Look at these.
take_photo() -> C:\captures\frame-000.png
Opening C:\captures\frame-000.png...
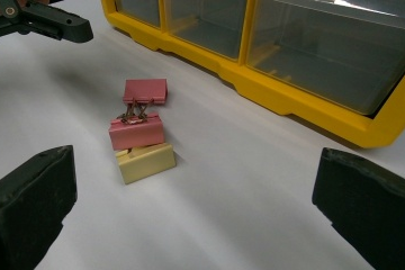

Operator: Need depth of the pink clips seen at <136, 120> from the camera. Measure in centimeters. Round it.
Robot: Estimated at 20 cm.
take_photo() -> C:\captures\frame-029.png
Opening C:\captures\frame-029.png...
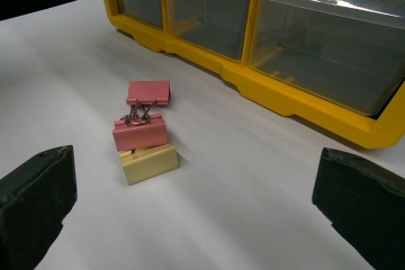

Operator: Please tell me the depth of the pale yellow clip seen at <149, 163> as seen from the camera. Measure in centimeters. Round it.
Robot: Roughly 18 cm.
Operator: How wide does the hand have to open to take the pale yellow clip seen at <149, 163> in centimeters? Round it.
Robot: 2 cm or so.
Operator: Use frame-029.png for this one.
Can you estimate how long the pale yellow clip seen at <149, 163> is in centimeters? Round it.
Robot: About 4 cm, I think.
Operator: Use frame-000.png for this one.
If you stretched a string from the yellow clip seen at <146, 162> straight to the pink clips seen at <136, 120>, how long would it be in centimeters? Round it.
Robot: 4 cm or so.
